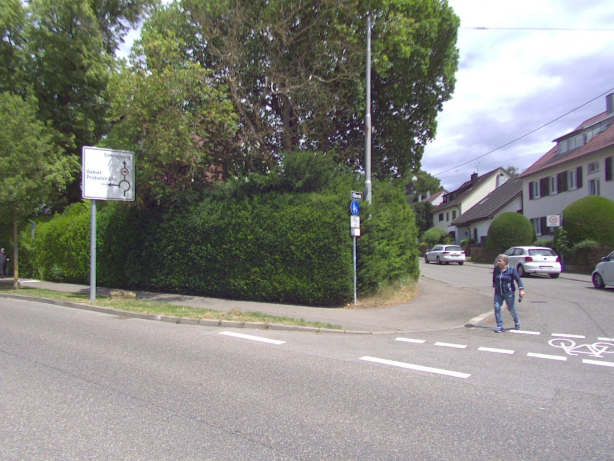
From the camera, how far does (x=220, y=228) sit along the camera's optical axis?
13943 mm

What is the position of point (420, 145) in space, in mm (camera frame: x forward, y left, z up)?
(19472, -4863, 3574)

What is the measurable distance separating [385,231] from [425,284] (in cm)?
374

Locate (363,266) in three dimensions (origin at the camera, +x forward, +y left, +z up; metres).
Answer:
(12.23, -1.55, -0.98)

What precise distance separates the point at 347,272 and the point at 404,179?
6.66 metres

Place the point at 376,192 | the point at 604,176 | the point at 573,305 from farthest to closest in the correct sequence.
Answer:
the point at 604,176, the point at 376,192, the point at 573,305

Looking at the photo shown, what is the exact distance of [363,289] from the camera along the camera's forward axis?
40.2ft

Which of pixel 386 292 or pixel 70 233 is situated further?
pixel 70 233

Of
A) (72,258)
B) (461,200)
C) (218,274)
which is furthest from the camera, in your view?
(461,200)

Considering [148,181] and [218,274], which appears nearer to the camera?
[218,274]

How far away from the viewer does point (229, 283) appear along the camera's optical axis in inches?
535

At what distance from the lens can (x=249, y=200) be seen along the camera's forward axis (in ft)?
44.9

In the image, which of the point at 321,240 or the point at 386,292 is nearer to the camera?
the point at 321,240

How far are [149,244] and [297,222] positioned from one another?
680cm

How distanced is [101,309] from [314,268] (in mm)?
5692

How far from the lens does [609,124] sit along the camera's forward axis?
31.0 metres

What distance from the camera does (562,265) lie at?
21229 mm

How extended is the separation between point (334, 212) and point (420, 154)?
9.45 metres

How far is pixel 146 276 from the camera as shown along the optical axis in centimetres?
1609

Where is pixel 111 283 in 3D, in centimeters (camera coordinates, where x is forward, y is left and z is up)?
(1757, 836, -221)

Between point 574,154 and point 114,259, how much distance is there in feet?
96.2

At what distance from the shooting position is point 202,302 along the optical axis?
41.7ft

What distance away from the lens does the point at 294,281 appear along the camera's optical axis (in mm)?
12173
